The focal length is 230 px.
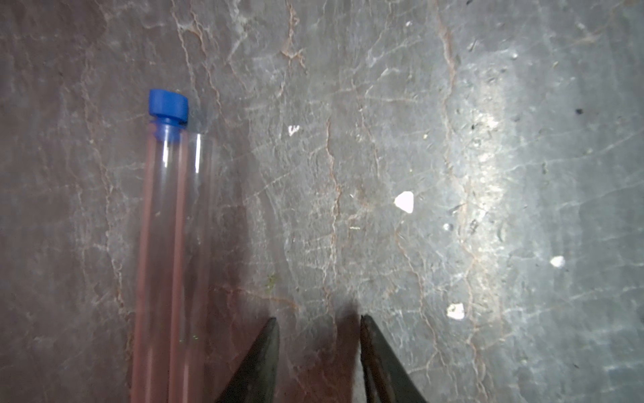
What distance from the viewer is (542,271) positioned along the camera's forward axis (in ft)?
0.303

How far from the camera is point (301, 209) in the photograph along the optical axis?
106 mm

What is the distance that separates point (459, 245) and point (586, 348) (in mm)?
61

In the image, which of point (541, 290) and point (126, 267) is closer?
point (541, 290)

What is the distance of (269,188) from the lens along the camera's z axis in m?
0.108

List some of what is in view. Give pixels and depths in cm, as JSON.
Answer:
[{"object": "blue stopper", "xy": [168, 104], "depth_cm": 9.8}]

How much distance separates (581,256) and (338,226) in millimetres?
99

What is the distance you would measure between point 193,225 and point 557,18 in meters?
0.182

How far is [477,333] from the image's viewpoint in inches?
3.77

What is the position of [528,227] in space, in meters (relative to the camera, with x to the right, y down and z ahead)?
(0.086, 0.011, 0.093)

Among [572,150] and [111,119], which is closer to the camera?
[572,150]

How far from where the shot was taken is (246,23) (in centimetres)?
11.0

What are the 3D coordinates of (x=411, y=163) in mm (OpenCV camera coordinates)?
(40, -15, 100)

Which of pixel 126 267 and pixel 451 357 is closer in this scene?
pixel 451 357

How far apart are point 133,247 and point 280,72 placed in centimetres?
11.3

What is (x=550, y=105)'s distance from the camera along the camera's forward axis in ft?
0.303

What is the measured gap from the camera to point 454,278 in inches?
3.82

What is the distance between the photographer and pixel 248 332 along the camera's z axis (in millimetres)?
109
